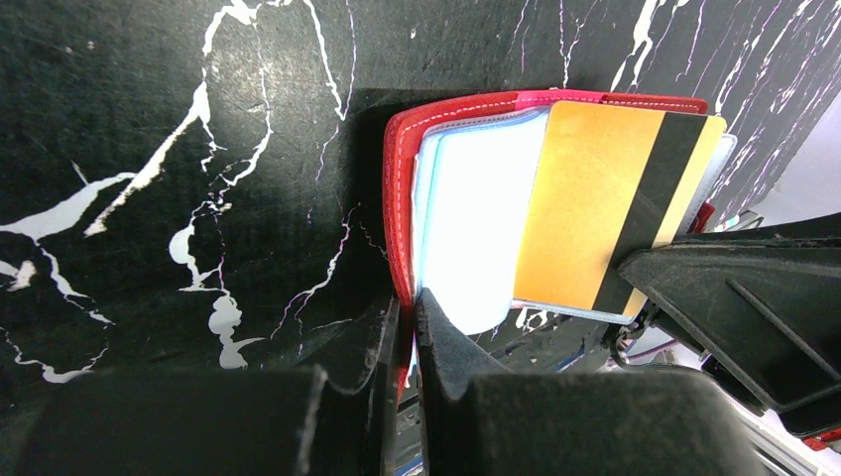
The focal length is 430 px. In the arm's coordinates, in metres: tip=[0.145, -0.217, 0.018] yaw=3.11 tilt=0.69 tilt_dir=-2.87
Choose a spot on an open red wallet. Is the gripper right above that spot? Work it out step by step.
Open red wallet: at (401, 188)
Going straight down, the gripper lands at: (395, 283)
Gap right in the image ≈ -0.007 m
Gap up in the image ≈ 0.049 m
Image right, in the arm's axes = (cos(yaw), sin(yaw)) = (cos(3.11), sin(3.11)) = (-1.000, 0.032)
Image up, in the arm's axes = (-sin(yaw), cos(yaw)) = (-0.032, -1.000)
Move = gap right · image right + gap up · image up = -0.007 · (-1.000, 0.032) + 0.049 · (-0.032, -1.000) = (0.005, -0.049) m
Goal = tip + move = (0.145, -0.217) + (0.005, -0.049) = (0.150, -0.266) m
Distance to move = √(0.005² + (-0.049)²) = 0.049 m
Lined up (within 0.02 m)? 0.049 ≥ 0.02, so no
